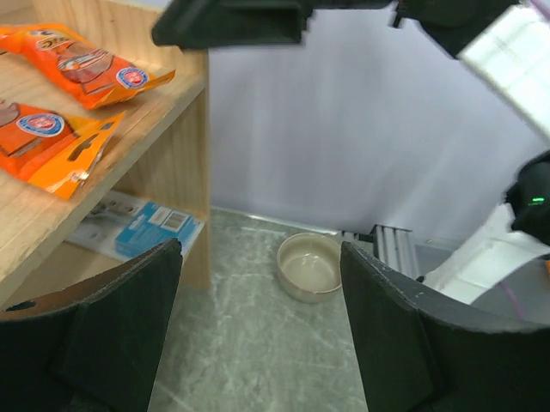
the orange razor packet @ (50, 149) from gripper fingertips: 15.6 cm.
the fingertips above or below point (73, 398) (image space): Above.
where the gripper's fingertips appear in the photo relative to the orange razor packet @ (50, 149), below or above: Below.
